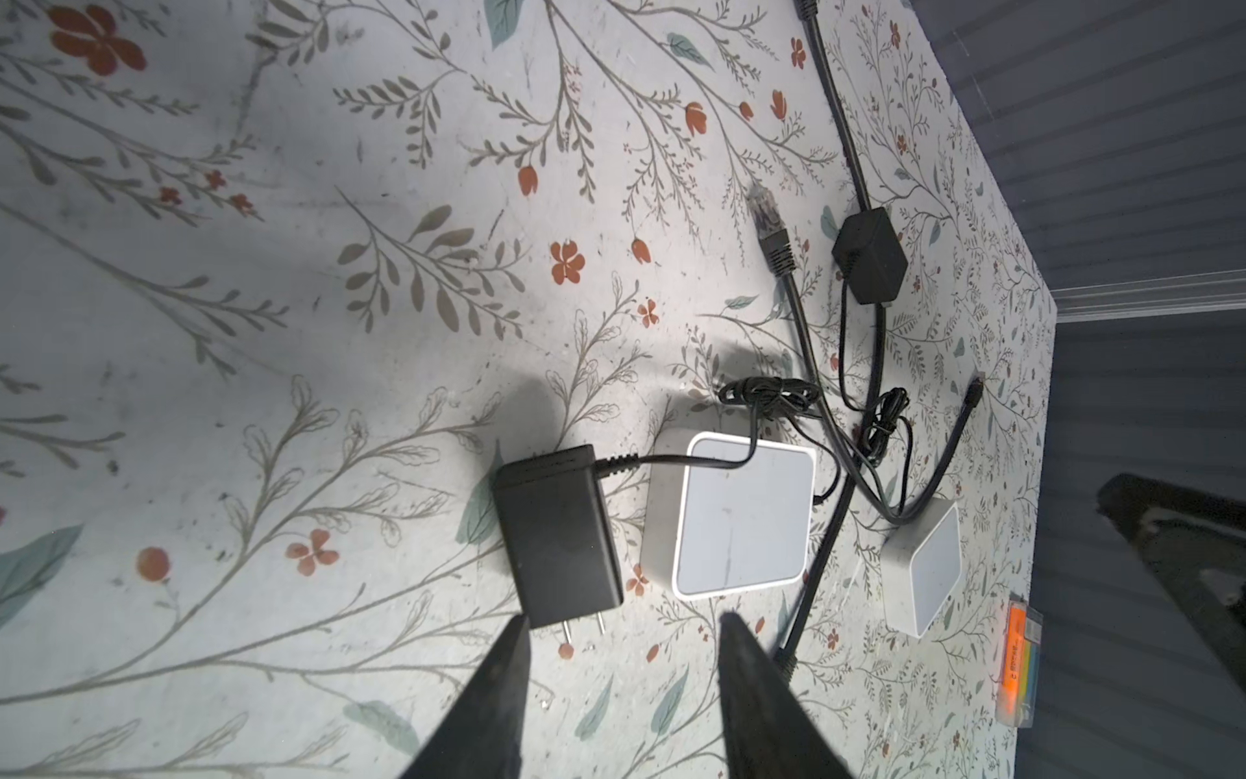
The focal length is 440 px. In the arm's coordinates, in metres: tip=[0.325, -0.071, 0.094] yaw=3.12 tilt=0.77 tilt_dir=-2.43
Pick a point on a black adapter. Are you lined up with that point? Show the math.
Black adapter: at (547, 491)
Going straight down, the gripper lands at: (510, 560)
Offset right in the picture: about 0.009 m
Offset up in the picture: about 0.021 m
Picture right, in the arm's axes = (cos(yaw), sin(yaw)) = (cos(3.12), sin(3.12)) = (-1.000, 0.022)
Picture up, in the arm's axes = (-sin(yaw), cos(yaw)) = (-0.022, -1.000)
Move = offset right * picture right + offset up * picture up = 0.009 * (-1.000, 0.022) + 0.021 * (-0.022, -1.000) = (-0.009, -0.021) m
New position = tip + move = (0.325, -0.071) + (-0.009, -0.021) = (0.316, -0.092) m
Distance to move = sqrt((-0.009)^2 + (-0.021)^2) = 0.023 m
Lined up (within 0.02 m)? 0.023 >= 0.02, so no
